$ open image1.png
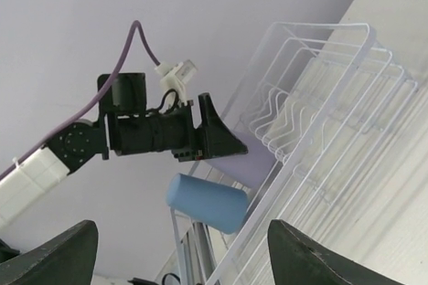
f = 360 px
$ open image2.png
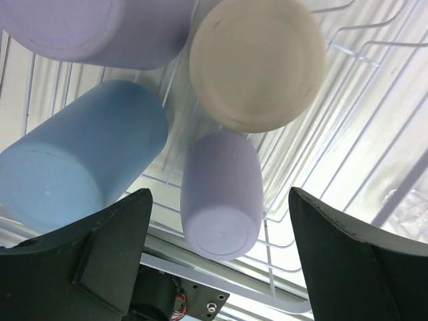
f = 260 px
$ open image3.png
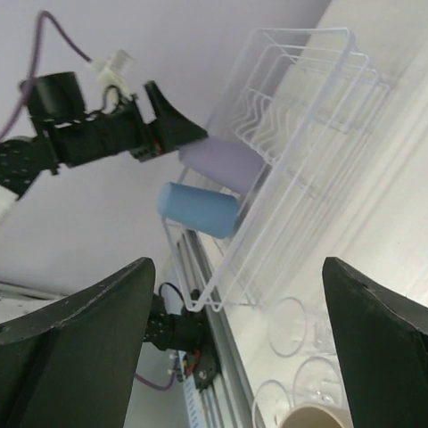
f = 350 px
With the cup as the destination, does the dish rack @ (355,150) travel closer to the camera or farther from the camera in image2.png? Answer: Closer
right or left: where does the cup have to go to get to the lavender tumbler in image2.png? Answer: Right
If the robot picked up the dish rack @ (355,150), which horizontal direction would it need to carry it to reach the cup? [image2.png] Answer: Left
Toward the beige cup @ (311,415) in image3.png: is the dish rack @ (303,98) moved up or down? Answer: Down
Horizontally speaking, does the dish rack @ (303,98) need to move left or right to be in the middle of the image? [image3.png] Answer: Left
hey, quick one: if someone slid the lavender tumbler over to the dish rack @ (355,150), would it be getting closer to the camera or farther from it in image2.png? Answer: Farther
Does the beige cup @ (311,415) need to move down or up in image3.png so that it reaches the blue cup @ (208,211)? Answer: Up
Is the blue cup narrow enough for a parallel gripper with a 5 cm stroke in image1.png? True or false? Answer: False
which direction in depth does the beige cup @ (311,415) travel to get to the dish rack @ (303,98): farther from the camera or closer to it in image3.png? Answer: Farther
